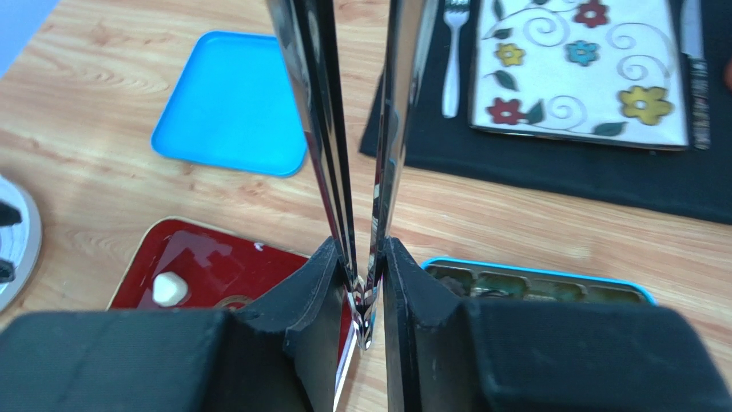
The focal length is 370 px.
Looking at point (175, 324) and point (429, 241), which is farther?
point (429, 241)

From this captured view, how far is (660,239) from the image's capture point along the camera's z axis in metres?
0.347

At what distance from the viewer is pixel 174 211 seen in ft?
1.323

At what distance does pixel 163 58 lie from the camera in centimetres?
48.4

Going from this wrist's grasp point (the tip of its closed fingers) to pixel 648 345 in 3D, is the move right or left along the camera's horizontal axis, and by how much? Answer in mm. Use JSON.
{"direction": "right", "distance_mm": 25}

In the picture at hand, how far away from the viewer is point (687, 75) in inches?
15.43

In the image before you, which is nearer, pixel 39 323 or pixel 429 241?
pixel 39 323

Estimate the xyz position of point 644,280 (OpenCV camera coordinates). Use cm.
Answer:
(26.0, 7.0, 33.6)

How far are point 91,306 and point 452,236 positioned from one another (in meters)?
0.375

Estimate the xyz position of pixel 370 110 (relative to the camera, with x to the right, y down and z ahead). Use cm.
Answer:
(1.1, -10.7, 42.0)

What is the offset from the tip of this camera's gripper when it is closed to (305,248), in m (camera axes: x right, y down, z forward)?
(-0.056, 0.027, 0.226)

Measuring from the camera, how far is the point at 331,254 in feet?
0.395

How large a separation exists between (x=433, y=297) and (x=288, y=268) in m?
0.300

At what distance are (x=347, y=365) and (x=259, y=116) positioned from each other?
289mm

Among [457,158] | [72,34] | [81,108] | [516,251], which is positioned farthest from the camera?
[72,34]

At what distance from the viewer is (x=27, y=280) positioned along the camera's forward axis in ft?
1.276

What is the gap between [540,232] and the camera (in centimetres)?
36.0

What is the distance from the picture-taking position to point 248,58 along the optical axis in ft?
1.529

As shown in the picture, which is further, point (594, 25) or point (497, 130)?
point (594, 25)

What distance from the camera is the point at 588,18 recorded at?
42.5 centimetres

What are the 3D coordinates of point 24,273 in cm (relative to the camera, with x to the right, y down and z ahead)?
(-34.9, 7.1, 37.9)

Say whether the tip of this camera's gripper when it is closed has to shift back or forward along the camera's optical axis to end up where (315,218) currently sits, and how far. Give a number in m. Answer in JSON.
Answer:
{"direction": "forward", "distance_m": 0.236}

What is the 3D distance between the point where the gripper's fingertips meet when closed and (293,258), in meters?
0.229

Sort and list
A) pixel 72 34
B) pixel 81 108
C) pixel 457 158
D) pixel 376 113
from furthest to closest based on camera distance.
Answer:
pixel 72 34, pixel 81 108, pixel 376 113, pixel 457 158

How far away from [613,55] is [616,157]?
12.8 cm

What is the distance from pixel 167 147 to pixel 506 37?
415 millimetres

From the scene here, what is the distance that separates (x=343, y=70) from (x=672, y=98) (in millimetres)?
353
